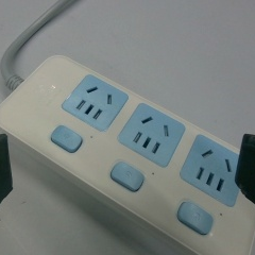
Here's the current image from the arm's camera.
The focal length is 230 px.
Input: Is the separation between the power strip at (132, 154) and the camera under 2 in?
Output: nope
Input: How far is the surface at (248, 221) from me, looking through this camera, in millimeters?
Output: 133 mm
